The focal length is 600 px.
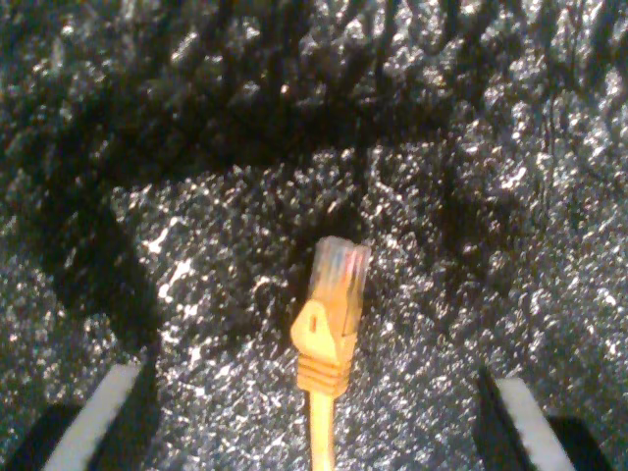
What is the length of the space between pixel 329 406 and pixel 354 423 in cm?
2.6

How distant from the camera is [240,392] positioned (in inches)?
6.48

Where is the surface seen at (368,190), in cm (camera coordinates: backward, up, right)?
(-14.6, 1.0, 1.2)

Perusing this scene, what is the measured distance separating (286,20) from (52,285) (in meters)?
0.081

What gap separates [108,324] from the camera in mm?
149

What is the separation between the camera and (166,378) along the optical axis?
159 mm

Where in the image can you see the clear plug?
[339, 266]

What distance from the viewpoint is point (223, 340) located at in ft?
0.514

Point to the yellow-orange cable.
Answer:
[324, 334]

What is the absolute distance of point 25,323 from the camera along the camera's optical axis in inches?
5.70

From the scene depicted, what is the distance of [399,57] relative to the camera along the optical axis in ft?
0.440

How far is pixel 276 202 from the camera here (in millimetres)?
143

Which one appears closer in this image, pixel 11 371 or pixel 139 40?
pixel 139 40

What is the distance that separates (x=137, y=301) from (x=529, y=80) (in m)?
0.107

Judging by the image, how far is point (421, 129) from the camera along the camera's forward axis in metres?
0.142

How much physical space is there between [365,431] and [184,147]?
100mm

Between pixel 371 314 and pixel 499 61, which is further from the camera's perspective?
pixel 371 314

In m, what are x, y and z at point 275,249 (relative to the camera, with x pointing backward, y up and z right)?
(-0.148, -0.004, -0.011)
